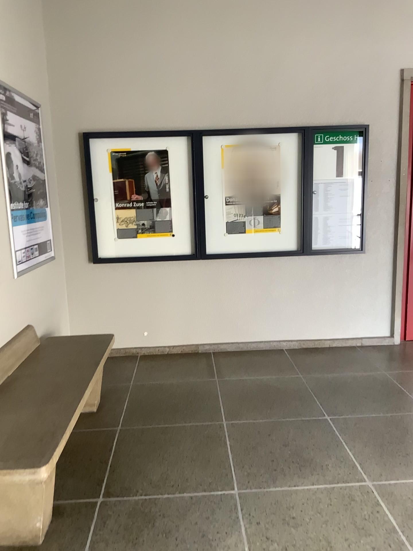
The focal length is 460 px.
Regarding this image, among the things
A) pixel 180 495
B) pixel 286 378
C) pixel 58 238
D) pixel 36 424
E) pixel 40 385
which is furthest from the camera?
pixel 58 238

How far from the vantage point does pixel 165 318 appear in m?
4.27

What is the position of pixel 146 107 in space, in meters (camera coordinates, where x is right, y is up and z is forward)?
(-0.52, 1.42, 3.93)

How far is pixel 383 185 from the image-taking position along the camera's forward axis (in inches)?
163

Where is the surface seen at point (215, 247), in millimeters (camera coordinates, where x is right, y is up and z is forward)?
(70, 239, 4164)

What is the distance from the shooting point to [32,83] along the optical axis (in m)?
3.48

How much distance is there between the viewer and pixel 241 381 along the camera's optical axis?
3.61 meters

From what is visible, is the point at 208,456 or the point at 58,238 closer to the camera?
the point at 208,456

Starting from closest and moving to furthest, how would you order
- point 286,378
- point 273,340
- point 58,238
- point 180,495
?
point 180,495 < point 286,378 < point 58,238 < point 273,340

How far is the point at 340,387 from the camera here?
343cm

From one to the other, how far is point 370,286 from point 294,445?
6.92 feet

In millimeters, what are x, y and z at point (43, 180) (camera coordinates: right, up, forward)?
(-1270, 719, 3553)

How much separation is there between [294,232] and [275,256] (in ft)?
0.90

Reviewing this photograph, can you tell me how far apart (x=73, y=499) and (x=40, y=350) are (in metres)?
1.12

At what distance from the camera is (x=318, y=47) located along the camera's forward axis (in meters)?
3.91

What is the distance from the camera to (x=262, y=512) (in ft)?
7.02

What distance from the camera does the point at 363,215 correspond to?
4.18 m

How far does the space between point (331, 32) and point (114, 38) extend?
1.83 meters

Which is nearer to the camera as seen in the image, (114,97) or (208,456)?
(208,456)

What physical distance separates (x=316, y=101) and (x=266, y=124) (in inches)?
18.6

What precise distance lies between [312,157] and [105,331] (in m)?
2.43

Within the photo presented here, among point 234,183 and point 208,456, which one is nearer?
point 208,456

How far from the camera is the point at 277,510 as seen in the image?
2.15 meters
